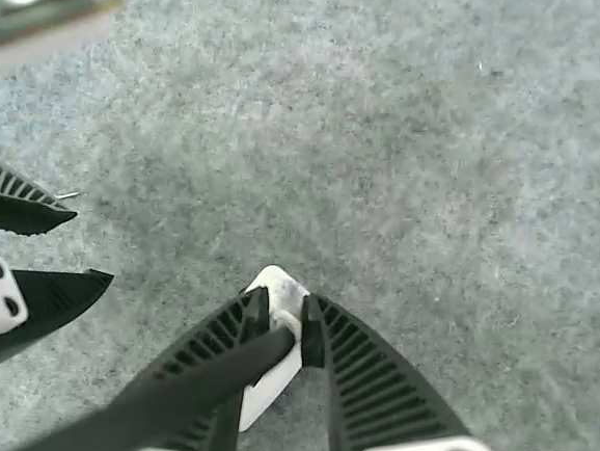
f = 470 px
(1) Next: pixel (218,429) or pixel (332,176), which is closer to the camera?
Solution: It looks like pixel (218,429) is nearer.
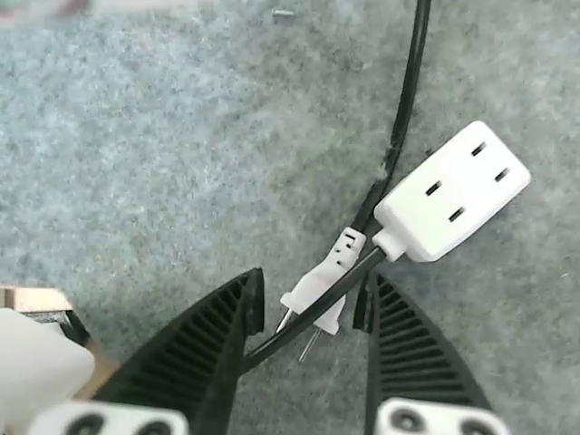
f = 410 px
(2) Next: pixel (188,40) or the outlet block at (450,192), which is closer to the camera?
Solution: It looks like the outlet block at (450,192) is nearer.
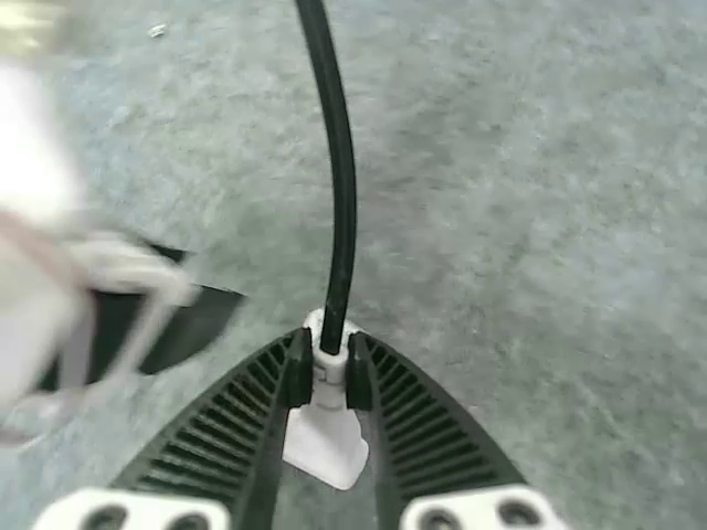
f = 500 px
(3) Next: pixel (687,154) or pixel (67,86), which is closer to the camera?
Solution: It looks like pixel (687,154) is nearer.
